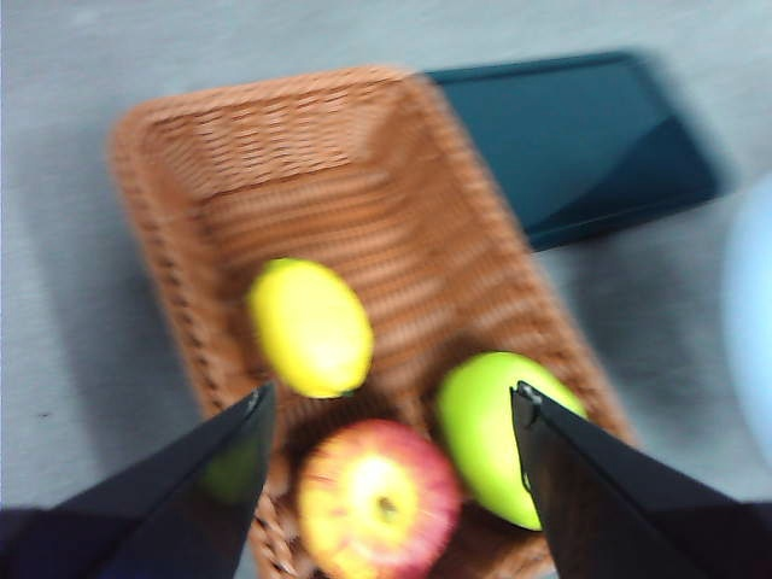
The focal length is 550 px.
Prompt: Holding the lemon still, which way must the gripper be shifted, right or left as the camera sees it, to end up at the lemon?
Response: left

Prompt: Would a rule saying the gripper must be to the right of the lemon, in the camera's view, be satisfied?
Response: yes

